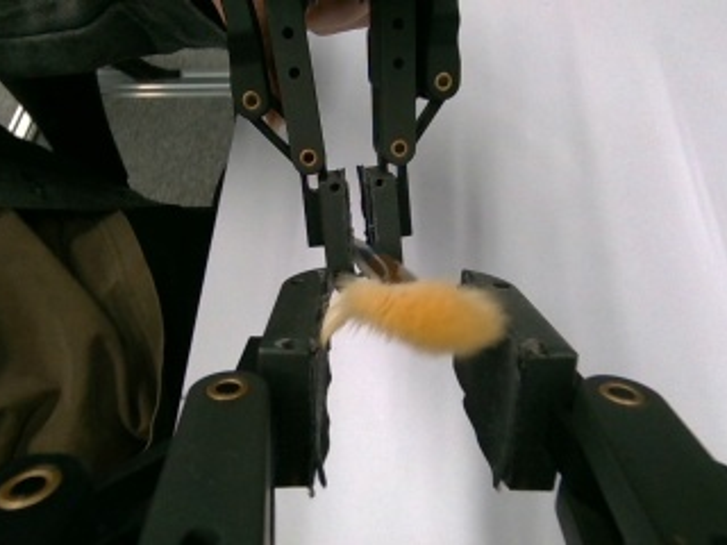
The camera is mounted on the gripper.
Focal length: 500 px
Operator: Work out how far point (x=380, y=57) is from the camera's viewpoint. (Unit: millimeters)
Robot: It's 141 millimeters away.
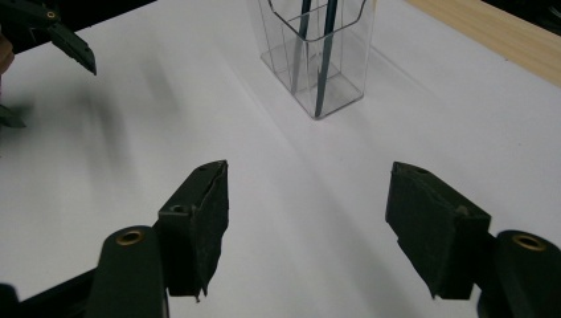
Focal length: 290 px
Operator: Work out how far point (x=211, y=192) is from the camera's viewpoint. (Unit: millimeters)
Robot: It's 78 millimeters away.
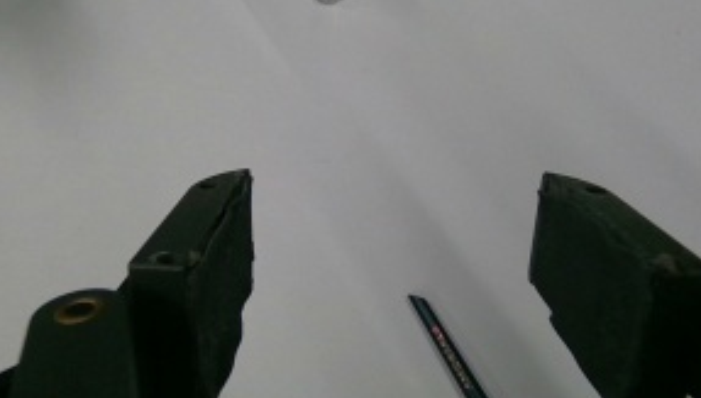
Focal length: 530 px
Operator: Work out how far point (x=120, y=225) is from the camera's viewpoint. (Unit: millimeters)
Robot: It's 234 millimeters away.
